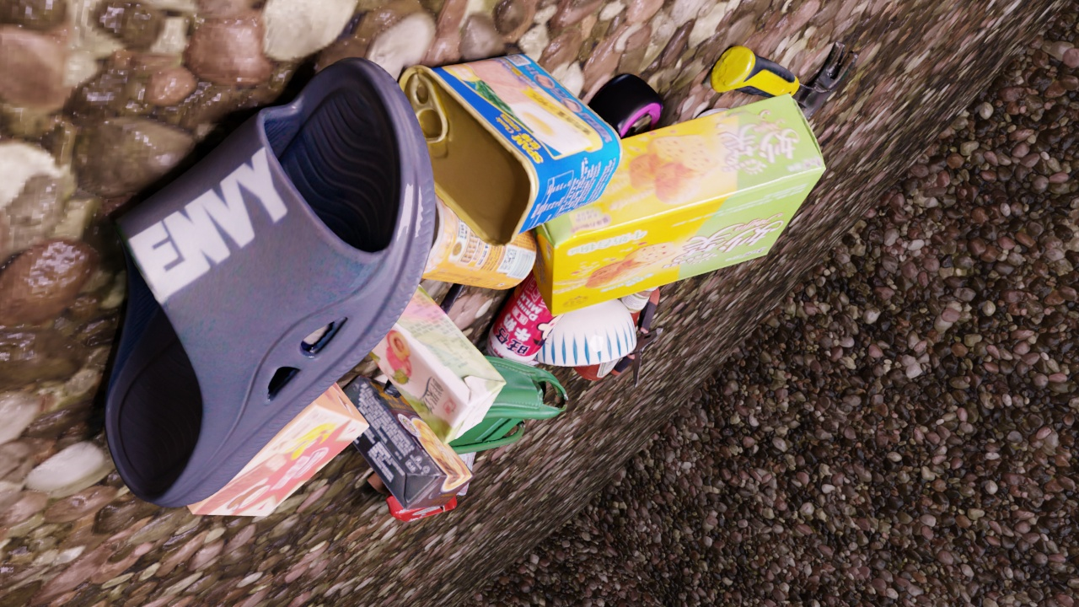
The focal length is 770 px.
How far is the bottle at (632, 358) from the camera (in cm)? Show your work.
Opposite edges: (577, 372), (660, 289)
Physical size across the view ≈ 15.5 cm
Apparent size = √((660 − 577)² + (372 − 289)²) = 117 px
Distance = focal length × physical size / apparent size = 770 × 15.5 / 117 = 102.0 cm
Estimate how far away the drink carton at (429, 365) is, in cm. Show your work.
Opposite edges: (396, 322), (483, 419)
Physical size across the view ≈ 8.9 cm
Apparent size = √((483 − 396)² + (419 − 322)²) = 130 px
Distance = focal length × physical size / apparent size = 770 × 8.9 / 130 = 52.7 cm
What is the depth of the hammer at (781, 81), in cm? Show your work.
Opposite edges: (709, 75), (851, 69)
Physical size across the view ≈ 14.7 cm
Apparent size = √((851 − 709)² + (75 − 69)²) = 142 px
Distance = focal length × physical size / apparent size = 770 × 14.7 / 142 = 79.7 cm
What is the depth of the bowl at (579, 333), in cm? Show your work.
Opposite edges: (535, 356), (636, 329)
Physical size across the view ≈ 11.0 cm
Apparent size = √((636 − 535)² + (356 − 329)²) = 105 px
Distance = focal length × physical size / apparent size = 770 × 11.0 / 105 = 80.7 cm
